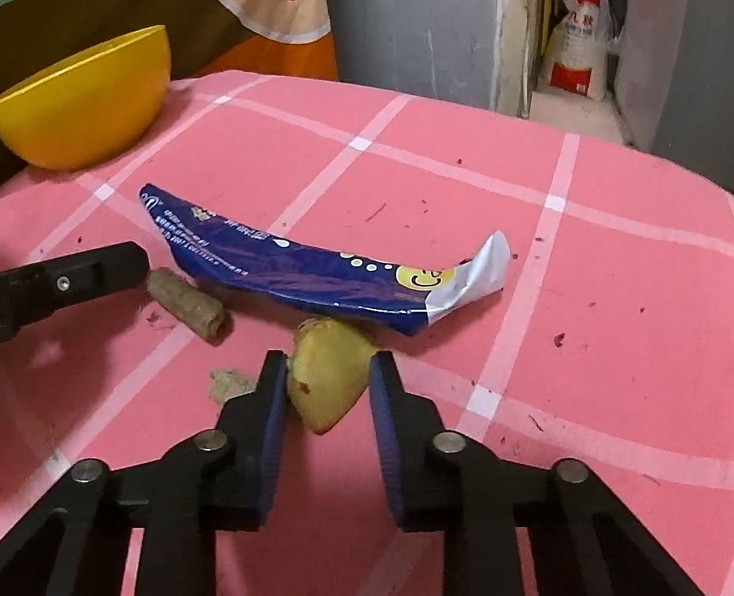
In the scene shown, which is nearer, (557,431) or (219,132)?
(557,431)

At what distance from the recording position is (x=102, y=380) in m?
0.127

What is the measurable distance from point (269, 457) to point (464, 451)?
0.040 metres

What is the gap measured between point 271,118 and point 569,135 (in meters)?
0.176

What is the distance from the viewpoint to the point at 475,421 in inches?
4.63

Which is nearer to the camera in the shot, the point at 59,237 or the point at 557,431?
the point at 557,431

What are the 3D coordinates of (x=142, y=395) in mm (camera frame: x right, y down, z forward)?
(-76, 36, 124)

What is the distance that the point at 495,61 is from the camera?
510mm

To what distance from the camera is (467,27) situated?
481 millimetres

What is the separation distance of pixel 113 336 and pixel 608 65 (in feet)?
5.135

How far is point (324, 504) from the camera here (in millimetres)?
104

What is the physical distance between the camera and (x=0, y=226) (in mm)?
166

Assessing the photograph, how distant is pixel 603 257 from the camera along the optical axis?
0.490 feet

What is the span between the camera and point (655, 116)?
0.751 meters

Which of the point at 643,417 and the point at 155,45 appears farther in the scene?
the point at 155,45

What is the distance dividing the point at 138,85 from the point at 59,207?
86 mm

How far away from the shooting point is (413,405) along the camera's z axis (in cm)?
9.7

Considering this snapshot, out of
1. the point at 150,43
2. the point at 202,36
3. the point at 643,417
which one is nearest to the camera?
the point at 643,417

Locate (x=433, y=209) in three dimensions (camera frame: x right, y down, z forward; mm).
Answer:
(30, -38, 176)

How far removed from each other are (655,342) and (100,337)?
0.209 m

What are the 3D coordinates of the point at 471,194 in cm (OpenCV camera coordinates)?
(4.8, -4.6, 17.9)

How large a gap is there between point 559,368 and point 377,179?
0.389 feet

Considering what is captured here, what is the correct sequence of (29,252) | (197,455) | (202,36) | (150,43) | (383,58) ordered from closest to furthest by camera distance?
(197,455) → (29,252) → (150,43) → (202,36) → (383,58)
